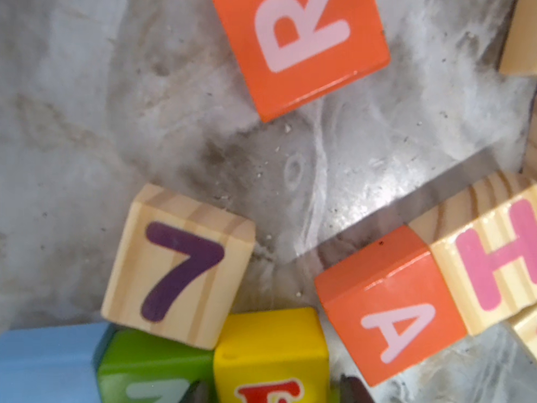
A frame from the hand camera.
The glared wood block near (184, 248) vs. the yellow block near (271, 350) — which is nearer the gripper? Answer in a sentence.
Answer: Closer one's the yellow block.
